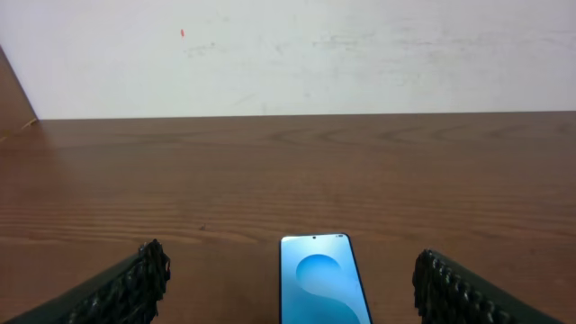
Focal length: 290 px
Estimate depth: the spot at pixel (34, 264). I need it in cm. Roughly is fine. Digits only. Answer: 30
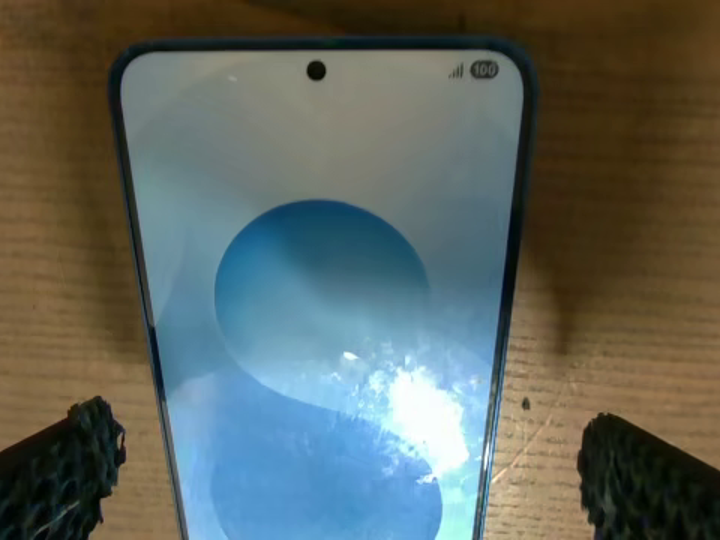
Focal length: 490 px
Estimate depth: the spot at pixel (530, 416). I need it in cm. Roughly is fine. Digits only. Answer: 12
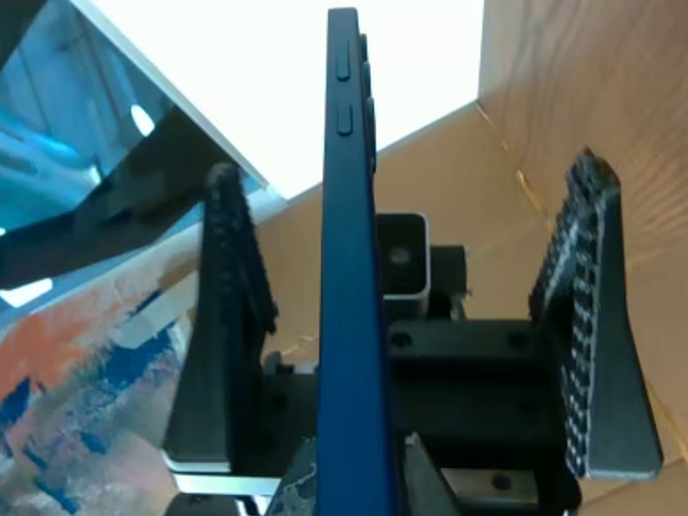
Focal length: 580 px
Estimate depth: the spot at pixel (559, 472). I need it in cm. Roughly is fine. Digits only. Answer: 17
